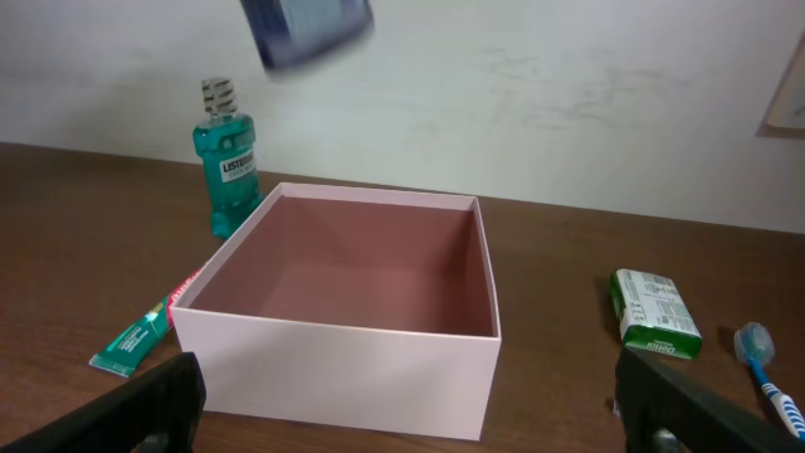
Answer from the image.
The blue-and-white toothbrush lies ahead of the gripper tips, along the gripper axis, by 19.7 cm.
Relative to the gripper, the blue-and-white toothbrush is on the right.
